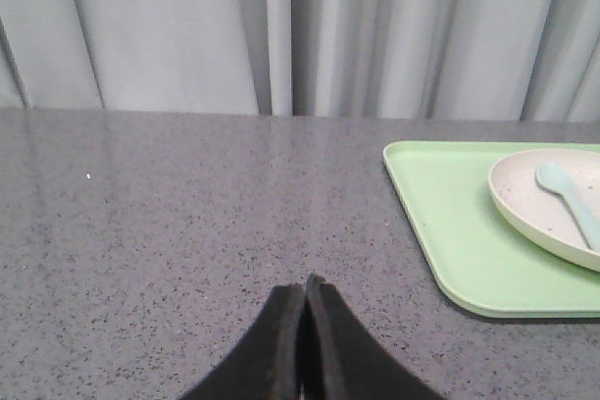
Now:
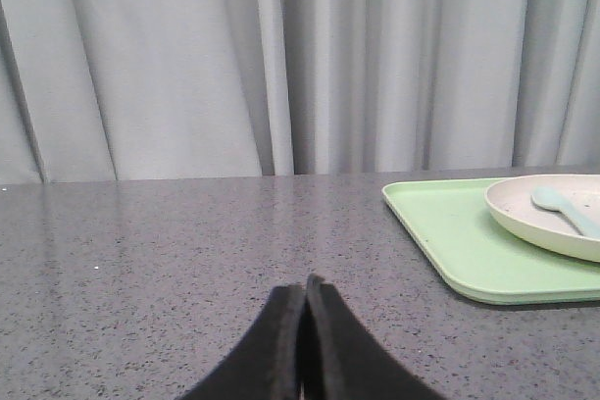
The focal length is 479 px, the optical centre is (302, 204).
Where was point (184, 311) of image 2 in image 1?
[175, 303]
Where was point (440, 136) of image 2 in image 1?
[450, 83]
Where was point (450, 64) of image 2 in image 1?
[472, 5]
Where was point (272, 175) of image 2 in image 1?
[269, 113]
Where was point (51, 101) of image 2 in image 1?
[28, 21]
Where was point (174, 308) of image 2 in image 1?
[164, 298]
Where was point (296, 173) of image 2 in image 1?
[294, 112]
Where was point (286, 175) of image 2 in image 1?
[284, 116]
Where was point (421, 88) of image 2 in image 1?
[436, 30]
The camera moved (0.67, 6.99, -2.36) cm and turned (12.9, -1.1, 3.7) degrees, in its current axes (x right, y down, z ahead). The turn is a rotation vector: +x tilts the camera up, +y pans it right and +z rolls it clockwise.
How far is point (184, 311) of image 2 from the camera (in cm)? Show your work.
Same point in image 1: (175, 303)
Lens distortion: small
With the camera's turn undone = (175, 303) rotated by (-12.9, 1.1, -3.7) degrees = (186, 431)
Disparity in y = 431 - 311 = 120 px
Pixels from centre = 431 - 204 = 227 px
Depth = (focal length * move down - pixels from centre * move ahead) / disparity = (479 * 6.99 - 227 * (-2.36)) / 120 = (3348.21 - (-535.72)) / 120 = 3883.93 / 120 = 32.4 cm
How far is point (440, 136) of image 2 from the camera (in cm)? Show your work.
Same point in image 1: (450, 83)
Lens distortion: small
With the camera's turn undone = (450, 83) rotated by (-12.9, 1.1, -3.7) degrees = (451, 184)
Disparity in y = 184 - 136 = 48 px
Pixels from centre = 184 - 204 = -20 px
Depth = (focal length * move down - pixels from centre * move ahead) / disparity = (479 * 6.99 - (-20) * (-2.36)) / 48 = (3348.21 - 47.2) / 48 = 3301.01 / 48 = 68.8 cm
